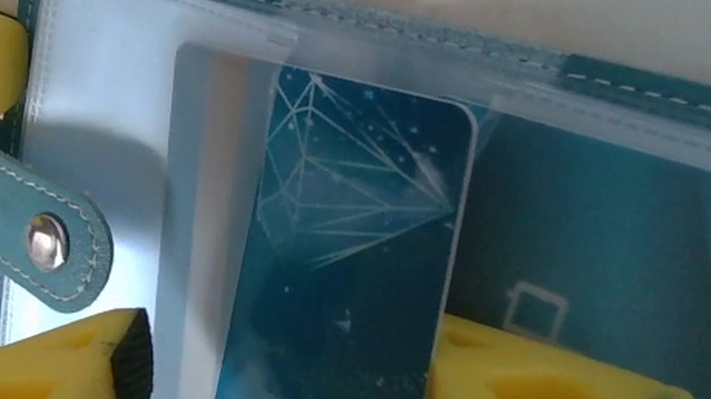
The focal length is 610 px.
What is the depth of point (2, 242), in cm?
11.9
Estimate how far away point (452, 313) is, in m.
0.091
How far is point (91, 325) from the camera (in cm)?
8.3
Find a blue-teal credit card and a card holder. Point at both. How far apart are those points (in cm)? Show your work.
Blue-teal credit card: at (350, 242), depth ~ 7.9 cm
Card holder: at (611, 242), depth ~ 8.1 cm
Offset in the image plane ~ 3.5 cm
Depth offset = 8.1 - 7.9 = 0.2 cm
Distance = sqrt(offset in the image plane**2 + depth offset**2) = sqrt(3.5**2 + 0.2**2) = 3.5 cm
